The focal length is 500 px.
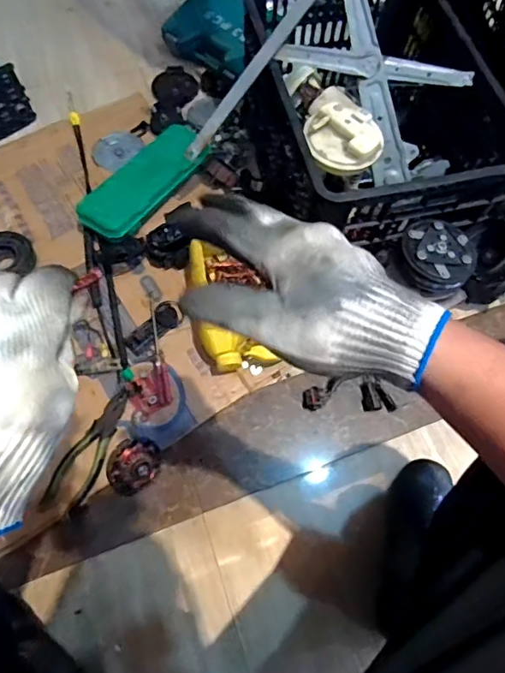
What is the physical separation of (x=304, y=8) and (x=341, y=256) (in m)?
0.61

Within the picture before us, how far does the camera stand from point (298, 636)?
702 millimetres

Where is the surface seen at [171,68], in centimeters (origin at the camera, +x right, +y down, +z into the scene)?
(-18.4, -61.3, 109.9)

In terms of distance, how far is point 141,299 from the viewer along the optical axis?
86.4 centimetres

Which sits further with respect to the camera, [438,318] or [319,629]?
[319,629]

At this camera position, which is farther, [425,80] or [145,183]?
[145,183]

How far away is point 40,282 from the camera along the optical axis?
10.75 inches

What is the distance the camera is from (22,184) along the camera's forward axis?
3.192ft

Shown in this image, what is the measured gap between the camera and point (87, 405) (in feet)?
2.65

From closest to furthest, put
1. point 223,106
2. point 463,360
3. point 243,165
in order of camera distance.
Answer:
point 463,360
point 223,106
point 243,165

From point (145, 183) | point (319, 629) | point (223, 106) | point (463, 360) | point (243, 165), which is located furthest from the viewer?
point (243, 165)

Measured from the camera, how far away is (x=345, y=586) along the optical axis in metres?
0.72

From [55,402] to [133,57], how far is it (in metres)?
1.11

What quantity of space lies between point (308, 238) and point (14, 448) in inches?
7.22

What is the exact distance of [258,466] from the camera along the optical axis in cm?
79.3

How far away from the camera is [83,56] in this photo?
3.724 ft

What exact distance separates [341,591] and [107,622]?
0.32 meters

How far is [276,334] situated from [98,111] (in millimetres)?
961

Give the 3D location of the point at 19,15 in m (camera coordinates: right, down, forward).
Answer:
(-0.565, -0.778, 1.173)

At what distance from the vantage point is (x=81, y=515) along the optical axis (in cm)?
75.0

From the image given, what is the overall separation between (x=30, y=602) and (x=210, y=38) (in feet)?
3.61

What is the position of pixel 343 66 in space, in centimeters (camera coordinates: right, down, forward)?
(14.1, -41.7, 73.2)

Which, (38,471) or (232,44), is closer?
(38,471)
